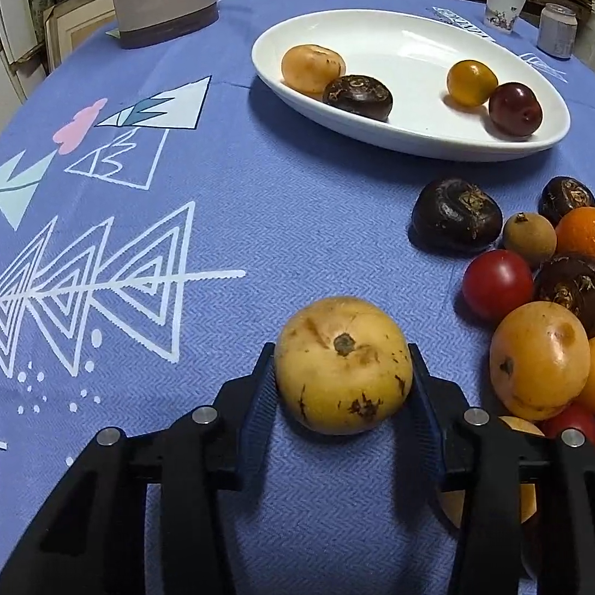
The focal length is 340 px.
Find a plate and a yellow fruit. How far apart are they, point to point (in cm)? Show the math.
Plate: at (409, 52), depth ≈ 28.3 cm
Yellow fruit: at (341, 357), depth ≈ 9.2 cm
Difference across the image ≈ 25.1 cm
Depth difference = 28.3 - 9.2 = 19.1 cm
Distance = √(difference across the image² + depth difference²) = √(25.1² + 19.1²) = 31.5 cm
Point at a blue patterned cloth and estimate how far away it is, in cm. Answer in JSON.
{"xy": [150, 217], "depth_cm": 16.1}
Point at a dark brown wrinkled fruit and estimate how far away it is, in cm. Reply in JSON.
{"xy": [572, 281], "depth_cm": 12.0}
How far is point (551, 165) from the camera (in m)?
0.211
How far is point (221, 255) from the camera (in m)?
0.150
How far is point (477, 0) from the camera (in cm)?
100.0
